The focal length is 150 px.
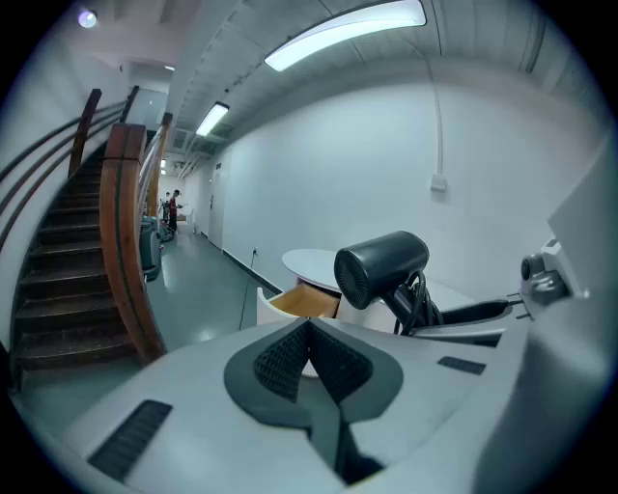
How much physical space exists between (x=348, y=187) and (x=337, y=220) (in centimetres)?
27.4

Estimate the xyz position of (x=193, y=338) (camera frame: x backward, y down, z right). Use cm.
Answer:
(-91.2, 77.0, -94.5)

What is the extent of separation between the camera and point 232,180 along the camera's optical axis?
236.2 centimetres

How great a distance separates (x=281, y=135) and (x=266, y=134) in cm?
35.6

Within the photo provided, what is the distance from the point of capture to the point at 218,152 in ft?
9.620

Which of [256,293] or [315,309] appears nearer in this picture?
[315,309]

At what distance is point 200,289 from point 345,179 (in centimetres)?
199.4

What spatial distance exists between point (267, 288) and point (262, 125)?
2.345 metres

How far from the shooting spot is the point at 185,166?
361.1cm

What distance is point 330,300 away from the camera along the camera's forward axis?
671 mm

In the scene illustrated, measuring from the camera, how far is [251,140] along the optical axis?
1.944m

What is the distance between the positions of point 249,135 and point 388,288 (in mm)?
2836

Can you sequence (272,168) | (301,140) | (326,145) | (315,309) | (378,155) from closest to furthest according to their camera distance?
(315,309) < (378,155) < (326,145) < (301,140) < (272,168)

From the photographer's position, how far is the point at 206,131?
1874mm

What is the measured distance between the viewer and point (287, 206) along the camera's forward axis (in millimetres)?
1504

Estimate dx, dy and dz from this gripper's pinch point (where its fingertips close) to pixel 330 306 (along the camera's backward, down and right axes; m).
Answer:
(-0.490, 0.208, 0.094)

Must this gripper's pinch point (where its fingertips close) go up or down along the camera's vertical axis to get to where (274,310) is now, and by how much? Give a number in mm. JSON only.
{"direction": "down", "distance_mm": 150}

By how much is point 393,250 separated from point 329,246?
3.508 ft

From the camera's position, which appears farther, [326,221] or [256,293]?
[256,293]

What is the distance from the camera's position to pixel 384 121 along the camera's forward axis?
0.824 metres

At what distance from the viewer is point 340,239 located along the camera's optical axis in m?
1.146

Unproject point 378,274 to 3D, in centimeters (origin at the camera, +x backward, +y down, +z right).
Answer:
(-13.0, 2.7, 6.8)

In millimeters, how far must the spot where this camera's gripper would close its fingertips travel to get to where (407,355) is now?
73

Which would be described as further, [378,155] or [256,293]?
[256,293]

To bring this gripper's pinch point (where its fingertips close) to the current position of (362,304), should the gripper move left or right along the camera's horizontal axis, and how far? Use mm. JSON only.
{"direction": "right", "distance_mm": 49}

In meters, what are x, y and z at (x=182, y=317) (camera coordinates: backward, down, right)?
(-1.061, 0.690, -1.186)

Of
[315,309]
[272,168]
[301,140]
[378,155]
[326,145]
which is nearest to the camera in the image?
[315,309]
